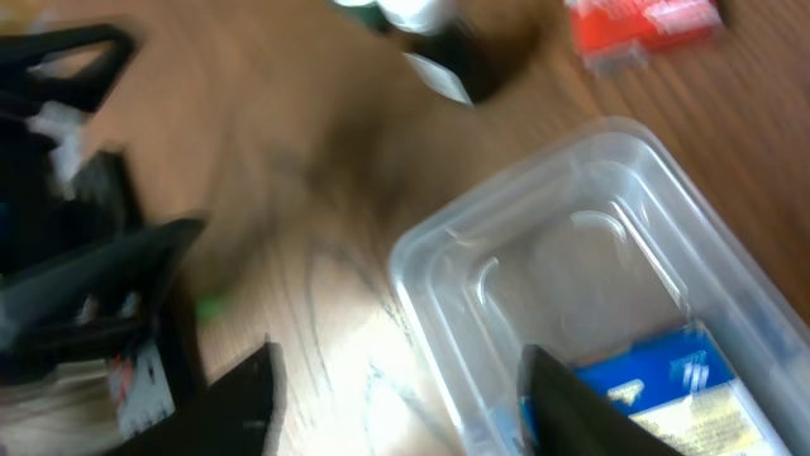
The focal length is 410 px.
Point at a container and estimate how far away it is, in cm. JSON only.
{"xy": [584, 255], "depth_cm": 26.5}
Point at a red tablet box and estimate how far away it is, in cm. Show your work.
Position in the image: (625, 29)
Endpoints: (573, 36), (709, 36)
Apparent size = 709 - 573 = 136 px
Actual size ≈ 8.0 cm
Depth = focal length × actual size / apparent size = 410 × 8.0 / 136 = 24.1 cm
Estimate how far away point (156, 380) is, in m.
0.36
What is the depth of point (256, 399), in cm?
7.8
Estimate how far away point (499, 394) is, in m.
0.27
